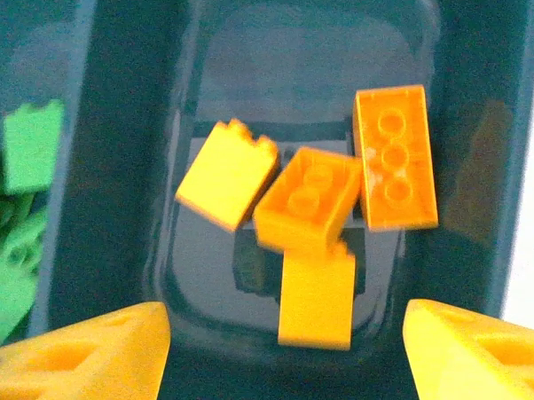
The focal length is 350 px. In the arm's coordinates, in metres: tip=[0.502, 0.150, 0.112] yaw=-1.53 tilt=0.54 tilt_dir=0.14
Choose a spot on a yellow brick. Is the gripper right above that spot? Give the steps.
Yellow brick: pixel (318, 282)
Where the gripper would land: (293, 278)
Error right in the image ≈ 0.011 m
Error up in the image ≈ -0.002 m
Image right, in the arm's axes = (cos(yaw), sin(yaw)) = (cos(-1.53), sin(-1.53)) = (0.041, -0.999)
Image up, in the arm's axes = (-sin(yaw), cos(yaw)) = (0.999, 0.041)
Move = error right · image right + error up · image up = 0.011 · (0.041, -0.999) + (-0.002) · (0.999, 0.041) = (-0.002, -0.011) m
Target = tip + move = (0.502, 0.150) + (-0.002, -0.011) = (0.500, 0.139) m
Length of the move = √((-0.002)² + (-0.011)²) = 0.011 m
Lined up (within 0.02 m)? 0.011 < 0.02, so yes
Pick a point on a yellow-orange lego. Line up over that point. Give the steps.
Yellow-orange lego: pixel (391, 136)
Where the gripper would land: (293, 278)
Error right in the image ≈ 0.047 m
Error up in the image ≈ 0.064 m
Image right, in the arm's axes = (cos(yaw), sin(yaw)) = (cos(-1.53), sin(-1.53)) = (0.041, -0.999)
Image up, in the arm's axes = (-sin(yaw), cos(yaw)) = (0.999, 0.041)
Move = error right · image right + error up · image up = 0.047 · (0.041, -0.999) + 0.064 · (0.999, 0.041) = (0.066, -0.044) m
Target = tip + move = (0.502, 0.150) + (0.066, -0.044) = (0.568, 0.106) m
Length of the move = √(0.066² + (-0.044)²) = 0.079 m
Lined up already (within 0.02 m)? 0.079 ≥ 0.02, so no
